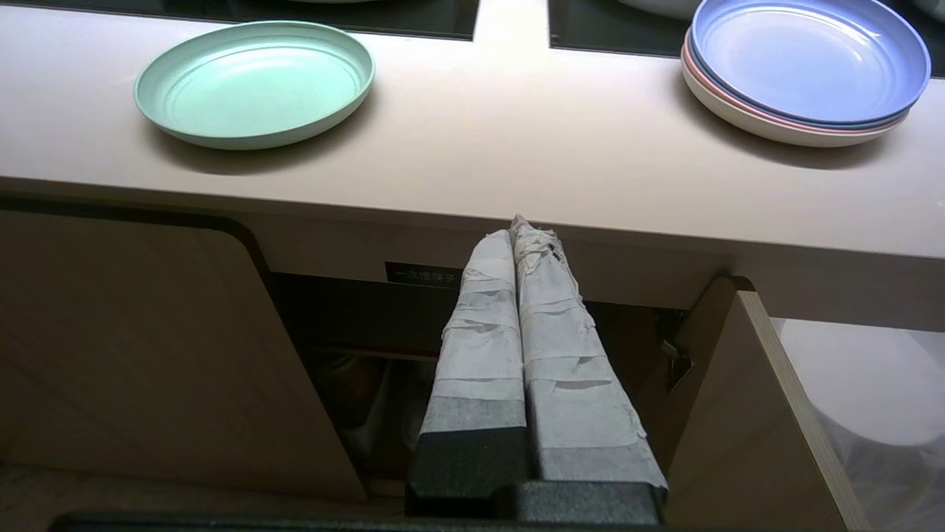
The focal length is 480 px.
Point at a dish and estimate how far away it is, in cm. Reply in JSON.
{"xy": [255, 81], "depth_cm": 43.2}
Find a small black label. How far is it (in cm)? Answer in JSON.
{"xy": [424, 274], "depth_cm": 40.6}
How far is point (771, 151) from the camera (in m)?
0.41
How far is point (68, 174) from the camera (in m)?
0.35
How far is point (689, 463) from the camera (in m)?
0.44
